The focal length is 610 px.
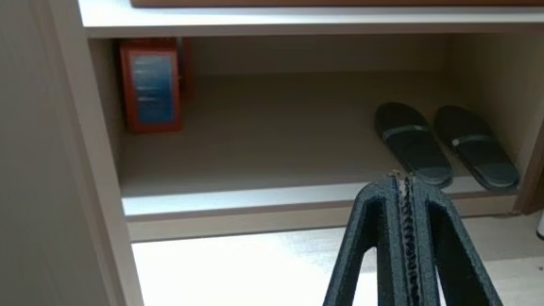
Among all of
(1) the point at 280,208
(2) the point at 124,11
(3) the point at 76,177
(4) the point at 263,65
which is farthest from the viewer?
(4) the point at 263,65

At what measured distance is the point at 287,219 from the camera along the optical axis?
117.1cm

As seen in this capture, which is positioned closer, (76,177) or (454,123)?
(76,177)

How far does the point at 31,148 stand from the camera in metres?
0.56

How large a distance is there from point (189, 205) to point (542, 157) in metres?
0.68

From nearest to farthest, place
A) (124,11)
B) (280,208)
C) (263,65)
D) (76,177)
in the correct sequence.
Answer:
(76,177), (124,11), (280,208), (263,65)

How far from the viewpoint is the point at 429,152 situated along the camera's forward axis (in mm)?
1240

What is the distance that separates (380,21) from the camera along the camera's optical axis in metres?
0.95

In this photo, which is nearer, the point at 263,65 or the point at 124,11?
the point at 124,11

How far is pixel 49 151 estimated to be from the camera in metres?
0.56

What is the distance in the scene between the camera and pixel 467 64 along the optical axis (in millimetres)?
1392

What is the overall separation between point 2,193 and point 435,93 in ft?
3.48

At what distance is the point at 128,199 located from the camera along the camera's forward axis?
1161 mm

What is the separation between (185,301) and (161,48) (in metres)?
0.48

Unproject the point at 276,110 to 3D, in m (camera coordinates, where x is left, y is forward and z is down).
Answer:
(-0.014, 1.383, -0.090)

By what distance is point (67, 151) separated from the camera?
56.1 cm

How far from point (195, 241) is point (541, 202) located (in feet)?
2.32

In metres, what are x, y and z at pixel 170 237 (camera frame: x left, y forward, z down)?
(0.188, 1.160, 0.161)

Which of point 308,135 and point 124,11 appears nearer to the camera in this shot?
point 124,11

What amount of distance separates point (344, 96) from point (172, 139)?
403mm

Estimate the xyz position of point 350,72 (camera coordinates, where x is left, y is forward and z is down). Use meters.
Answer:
(-0.196, 1.498, -0.193)

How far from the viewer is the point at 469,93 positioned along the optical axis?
139.6cm

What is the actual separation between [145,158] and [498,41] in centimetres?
75.7
